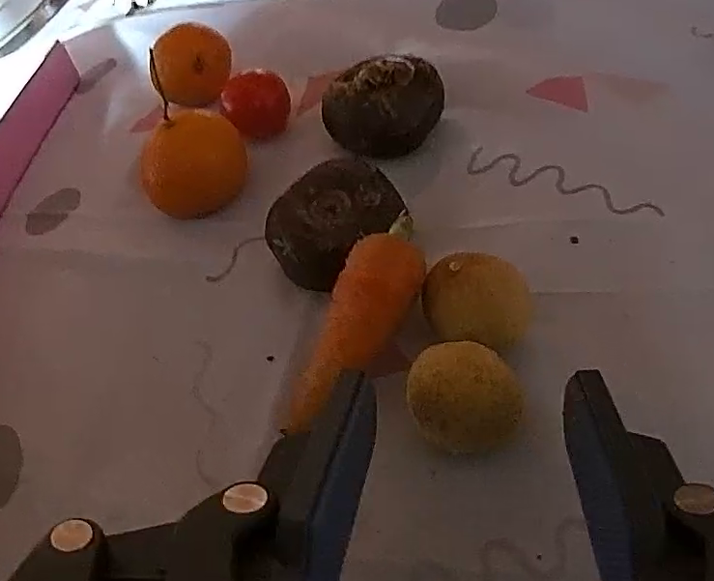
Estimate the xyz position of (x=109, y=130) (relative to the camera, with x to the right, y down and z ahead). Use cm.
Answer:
(-12.5, -7.4, 27.1)

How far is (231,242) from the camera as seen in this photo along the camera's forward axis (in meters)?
0.202

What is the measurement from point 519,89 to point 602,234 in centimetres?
8.1

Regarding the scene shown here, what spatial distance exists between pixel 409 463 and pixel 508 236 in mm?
75

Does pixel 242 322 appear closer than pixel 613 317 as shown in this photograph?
No

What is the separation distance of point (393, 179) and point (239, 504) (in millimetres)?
142

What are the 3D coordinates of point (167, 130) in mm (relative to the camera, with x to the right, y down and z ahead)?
(-69, -55, 200)

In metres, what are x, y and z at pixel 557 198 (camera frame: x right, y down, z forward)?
(0.063, -0.028, 0.177)

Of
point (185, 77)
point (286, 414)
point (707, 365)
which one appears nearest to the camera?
point (707, 365)

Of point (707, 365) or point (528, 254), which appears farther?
point (528, 254)

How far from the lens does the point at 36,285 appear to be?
21.4 cm

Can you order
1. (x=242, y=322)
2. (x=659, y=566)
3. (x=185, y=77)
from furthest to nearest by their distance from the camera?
(x=185, y=77) > (x=242, y=322) > (x=659, y=566)

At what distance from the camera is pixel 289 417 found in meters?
0.153

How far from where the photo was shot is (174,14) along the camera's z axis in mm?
315

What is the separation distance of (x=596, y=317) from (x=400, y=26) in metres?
0.185

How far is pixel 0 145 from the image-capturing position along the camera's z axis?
253 millimetres

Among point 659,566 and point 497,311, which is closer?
point 659,566

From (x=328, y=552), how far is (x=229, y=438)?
78 millimetres

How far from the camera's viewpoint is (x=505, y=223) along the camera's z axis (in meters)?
0.177

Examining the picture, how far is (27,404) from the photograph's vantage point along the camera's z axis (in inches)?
7.03

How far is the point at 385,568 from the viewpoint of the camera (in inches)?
4.89

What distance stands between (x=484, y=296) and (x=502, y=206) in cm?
5.1

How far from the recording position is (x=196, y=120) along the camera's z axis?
0.201 metres
